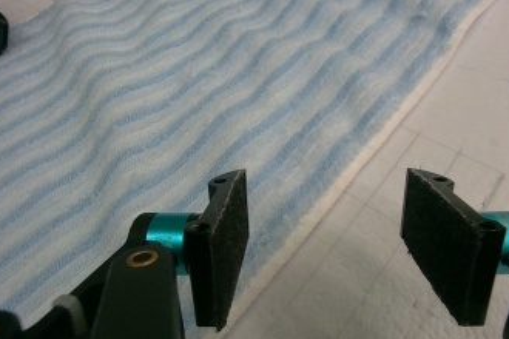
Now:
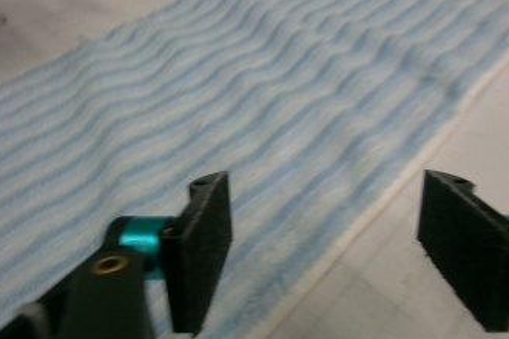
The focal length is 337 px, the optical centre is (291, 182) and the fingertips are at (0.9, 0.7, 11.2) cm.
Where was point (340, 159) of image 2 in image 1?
[338, 97]
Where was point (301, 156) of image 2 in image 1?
[299, 97]
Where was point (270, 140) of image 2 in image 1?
[265, 84]
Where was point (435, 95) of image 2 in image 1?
[426, 32]
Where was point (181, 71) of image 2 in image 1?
[165, 26]
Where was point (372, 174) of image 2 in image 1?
[372, 108]
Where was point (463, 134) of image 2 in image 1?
[456, 68]
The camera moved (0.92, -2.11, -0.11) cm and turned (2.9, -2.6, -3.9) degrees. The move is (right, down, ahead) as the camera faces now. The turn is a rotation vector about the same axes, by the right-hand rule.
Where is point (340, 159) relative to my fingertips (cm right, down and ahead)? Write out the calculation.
In image 1: (338, 97)
Lens distortion: small
With the camera's turn undone = (338, 97) rotated by (-2.9, 2.6, 3.9) degrees = (358, 118)
Shift in y = 118 - 159 = -41 px
Pixels from centre = 118 - 182 = -64 px
Depth = (focal length * move down - pixels from centre * move ahead) / shift = (337 * (-2.11) - (-64) * (-0.11)) / (-41) = (-711.07 - 7.04) / (-41) = -718.11 / (-41) = 17.5 cm
Right of the camera = (x - centre x) * depth / focal length = (340 - 291) * 17.5 / 337 = 2.5 cm
Down from the camera = (y - centre y) * depth / focal length = (159 - 182) * 17.5 / 337 = -1.2 cm
Offset = (right, down, depth) - fingertips = (2.5, -1.2, 17.5) - (0.9, 0.7, 11.2) = (1.6, -1.9, 6.3) cm
Would closing now pinch that exact spot? no
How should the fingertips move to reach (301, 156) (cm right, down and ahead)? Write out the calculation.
In image 1: (299, 97)
Lens distortion: small
With the camera's turn undone = (299, 97) rotated by (-2.9, 2.6, 3.9) degrees = (319, 116)
Shift in y = 116 - 156 = -40 px
Pixels from centre = 116 - 182 = -66 px
Depth = (focal length * move down - pixels from centre * move ahead) / shift = (337 * (-2.11) - (-66) * (-0.11)) / (-40) = (-711.07 - 7.26) / (-40) = -718.33 / (-40) = 18.0 cm
Right of the camera = (x - centre x) * depth / focal length = (301 - 291) * 18.0 / 337 = 0.5 cm
Down from the camera = (y - centre y) * depth / focal length = (156 - 182) * 18.0 / 337 = -1.4 cm
Offset = (right, down, depth) - fingertips = (0.5, -1.4, 18.0) - (0.9, 0.7, 11.2) = (-0.4, -2.1, 6.8) cm
Would closing now pinch that exact spot? no
